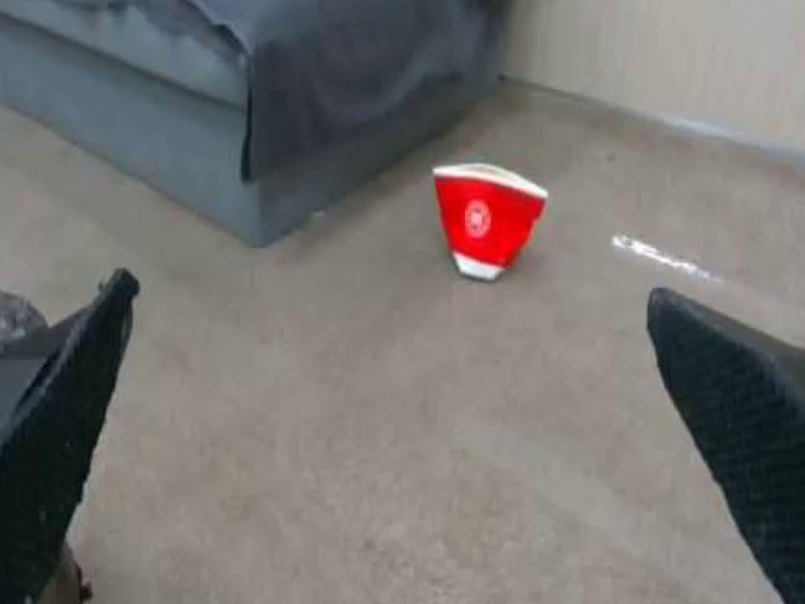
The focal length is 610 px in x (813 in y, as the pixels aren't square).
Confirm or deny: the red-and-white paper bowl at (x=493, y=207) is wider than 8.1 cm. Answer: yep
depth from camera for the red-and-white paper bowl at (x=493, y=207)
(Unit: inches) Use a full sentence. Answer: Looking through the camera, the red-and-white paper bowl at (x=493, y=207) is about 31.6 in away.
